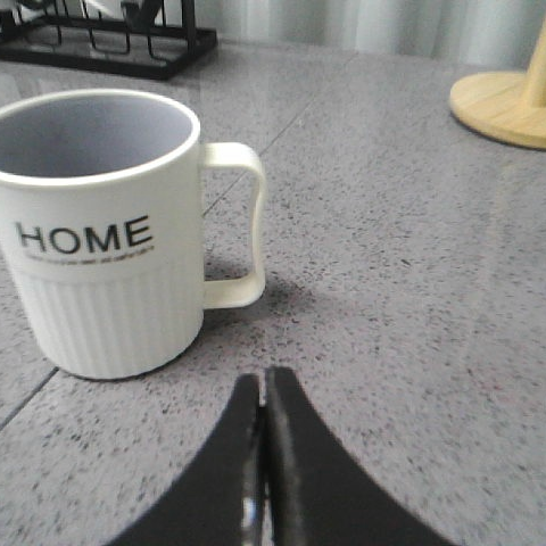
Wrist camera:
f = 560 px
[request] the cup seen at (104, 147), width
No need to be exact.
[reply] 4 in
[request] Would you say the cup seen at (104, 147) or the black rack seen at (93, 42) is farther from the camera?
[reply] The black rack
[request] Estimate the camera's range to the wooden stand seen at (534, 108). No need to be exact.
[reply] 17 in
